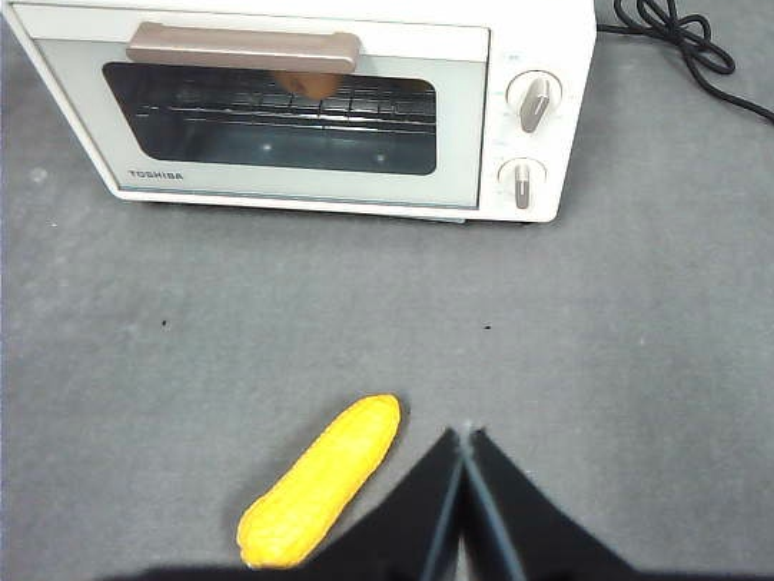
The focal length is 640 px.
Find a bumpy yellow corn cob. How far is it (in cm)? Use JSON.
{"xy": [291, 520], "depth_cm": 37.4}
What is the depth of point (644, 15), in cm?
68.9
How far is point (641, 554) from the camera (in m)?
0.419
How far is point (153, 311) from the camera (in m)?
0.498
